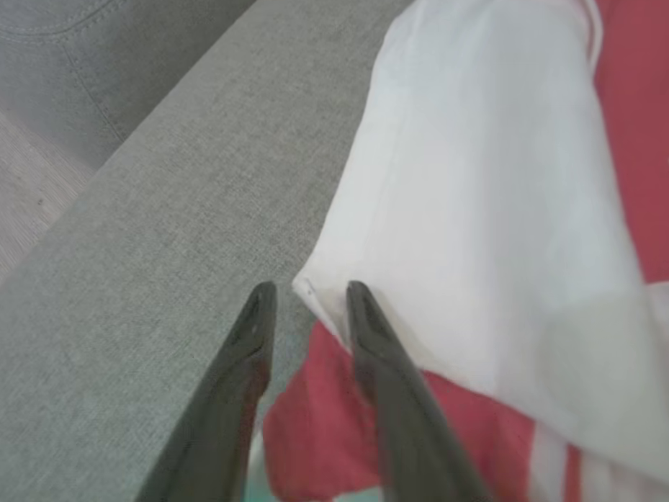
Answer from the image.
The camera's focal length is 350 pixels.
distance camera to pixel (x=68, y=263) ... 5 inches
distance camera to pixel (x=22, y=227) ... 22 inches
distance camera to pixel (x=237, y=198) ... 5 inches
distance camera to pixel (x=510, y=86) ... 5 inches
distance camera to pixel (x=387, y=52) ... 5 inches
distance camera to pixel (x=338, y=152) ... 5 inches
